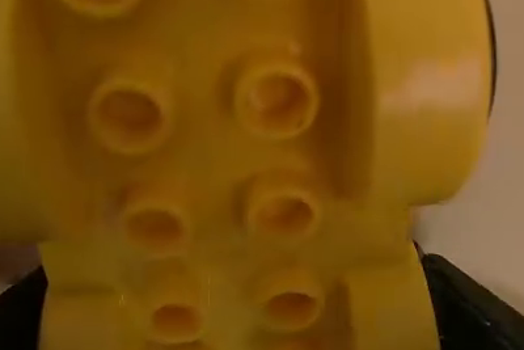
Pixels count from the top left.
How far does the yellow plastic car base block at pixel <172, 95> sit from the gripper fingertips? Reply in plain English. The yellow plastic car base block at pixel <172, 95> is 5.2 cm away.
